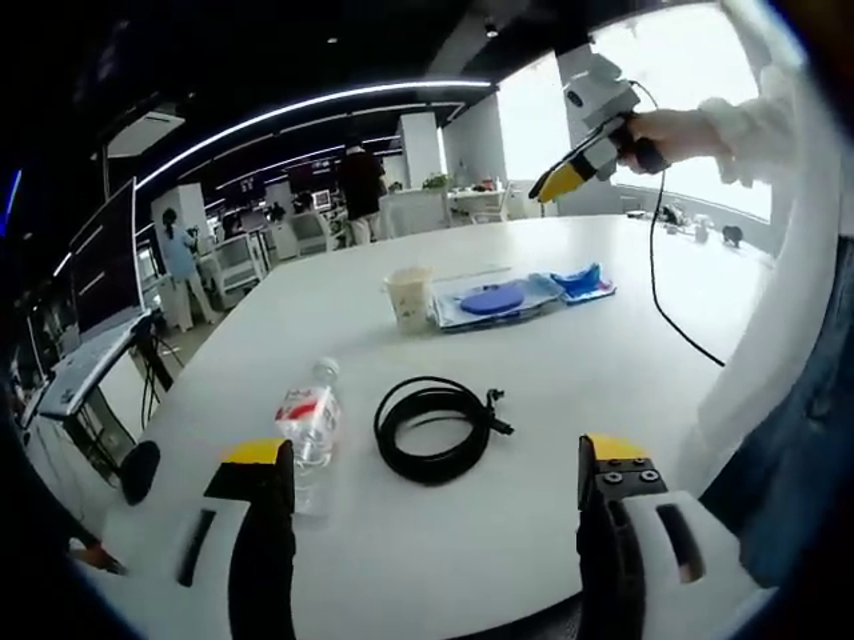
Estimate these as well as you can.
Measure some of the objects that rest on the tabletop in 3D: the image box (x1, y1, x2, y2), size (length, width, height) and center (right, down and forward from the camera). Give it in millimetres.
1. coiled black cable: [374, 376, 514, 485], [113, 105, 17], [7, 98, 248] mm

